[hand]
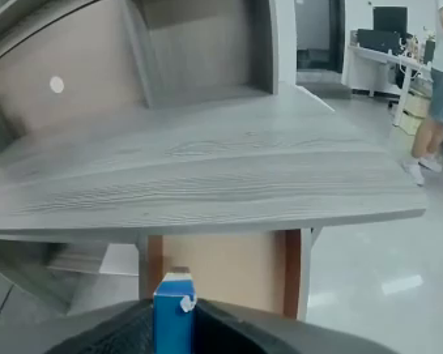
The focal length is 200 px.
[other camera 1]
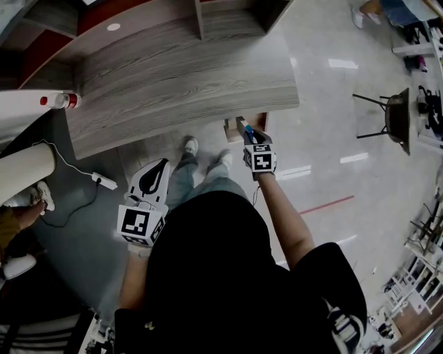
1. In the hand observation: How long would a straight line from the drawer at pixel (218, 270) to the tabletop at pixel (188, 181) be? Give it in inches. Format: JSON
{"estimate_in": 5.5}
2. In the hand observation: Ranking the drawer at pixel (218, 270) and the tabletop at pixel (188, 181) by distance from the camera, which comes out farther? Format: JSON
{"estimate": "drawer"}
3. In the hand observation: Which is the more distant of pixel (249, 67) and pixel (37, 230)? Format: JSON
{"estimate": "pixel (249, 67)"}
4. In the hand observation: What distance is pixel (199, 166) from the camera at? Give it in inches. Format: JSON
{"estimate_in": 7.7}
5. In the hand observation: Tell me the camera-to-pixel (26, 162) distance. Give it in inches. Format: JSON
{"estimate_in": 10.7}
